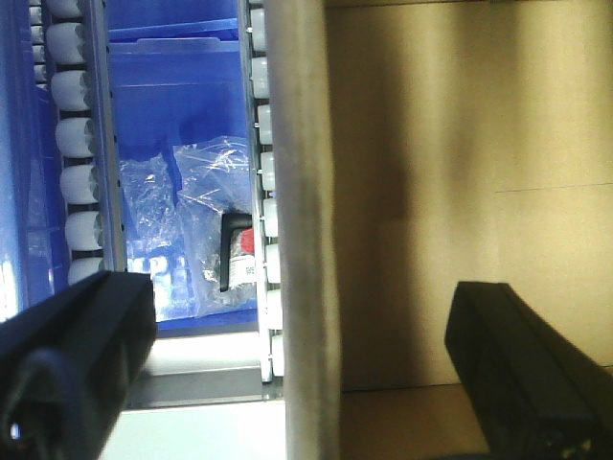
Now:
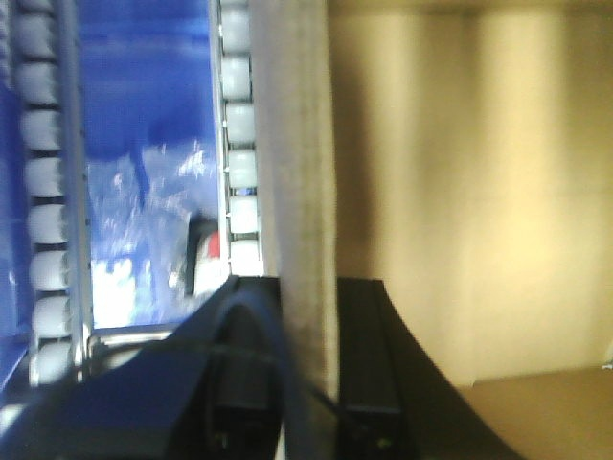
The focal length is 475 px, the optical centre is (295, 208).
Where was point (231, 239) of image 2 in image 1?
[266, 242]
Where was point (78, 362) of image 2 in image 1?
hidden
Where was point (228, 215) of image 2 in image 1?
[262, 218]
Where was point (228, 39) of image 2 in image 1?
[258, 40]
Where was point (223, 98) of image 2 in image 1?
[254, 99]
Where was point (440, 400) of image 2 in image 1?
on the gripper
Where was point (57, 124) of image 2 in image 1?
[90, 129]
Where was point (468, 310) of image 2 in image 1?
hidden
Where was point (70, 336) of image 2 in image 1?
hidden
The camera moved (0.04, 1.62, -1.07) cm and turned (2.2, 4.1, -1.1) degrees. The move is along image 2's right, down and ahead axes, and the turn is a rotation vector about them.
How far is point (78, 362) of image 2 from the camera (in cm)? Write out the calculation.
Same point in image 1: hidden, so can't triangulate
Depth: about 36.5 cm
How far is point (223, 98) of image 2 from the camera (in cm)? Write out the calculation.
Same point in image 1: (254, 99)
Lens distortion: small
Corrected for the turn = (254, 99) rotated by (-2.2, -4.1, 1.1) degrees = (222, 116)
Parallax in y = 116 - 98 = 18 px
Pixels from centre = 116 - 208 = -92 px
Depth = (focal length * move down - pixels from centre * move ahead) / parallax = (475 * 1.62 - (-92) * (-1.07)) / 18 = (769.5 - 98.44) / 18 = 671.06 / 18 = 37.3 cm
